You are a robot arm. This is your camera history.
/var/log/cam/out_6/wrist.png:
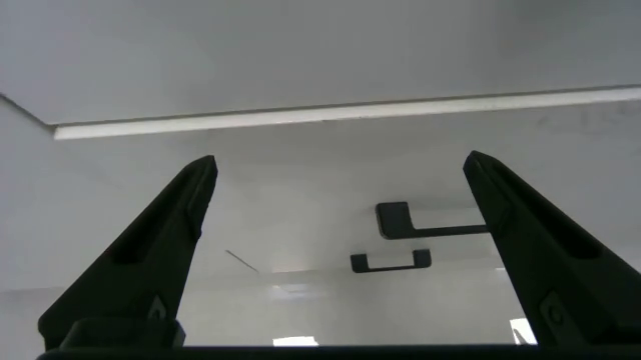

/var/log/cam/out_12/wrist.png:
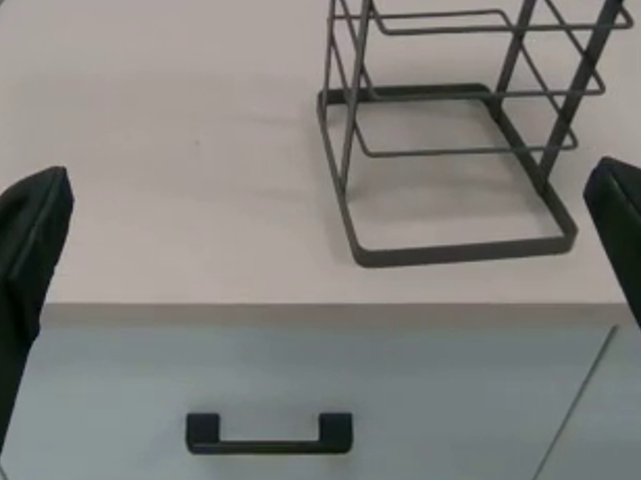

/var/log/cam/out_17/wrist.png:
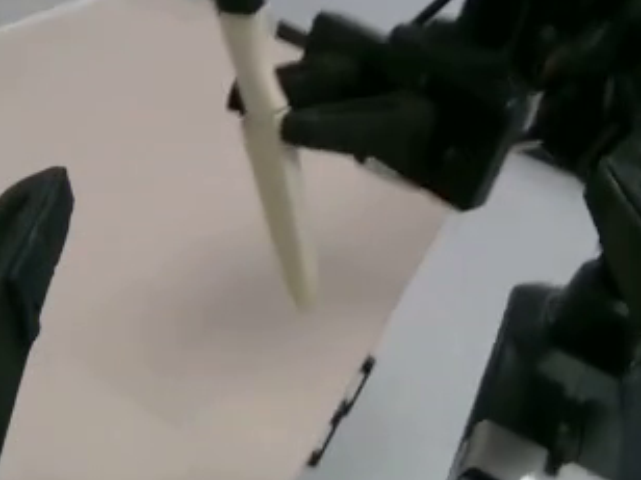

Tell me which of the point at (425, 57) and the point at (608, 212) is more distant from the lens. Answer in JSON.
{"answer": "point at (425, 57)"}

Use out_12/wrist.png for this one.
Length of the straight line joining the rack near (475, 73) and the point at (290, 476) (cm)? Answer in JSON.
{"answer_cm": 31.0}

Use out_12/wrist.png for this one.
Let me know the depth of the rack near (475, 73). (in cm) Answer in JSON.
{"answer_cm": 49.3}

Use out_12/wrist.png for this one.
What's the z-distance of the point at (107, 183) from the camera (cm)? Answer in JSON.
{"answer_cm": 38.2}

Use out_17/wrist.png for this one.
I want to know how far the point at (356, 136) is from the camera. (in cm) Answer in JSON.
{"answer_cm": 28.6}

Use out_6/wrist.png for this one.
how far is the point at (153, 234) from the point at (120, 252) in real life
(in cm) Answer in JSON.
{"answer_cm": 0.9}

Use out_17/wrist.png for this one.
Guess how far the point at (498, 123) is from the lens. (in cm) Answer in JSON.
{"answer_cm": 28.4}

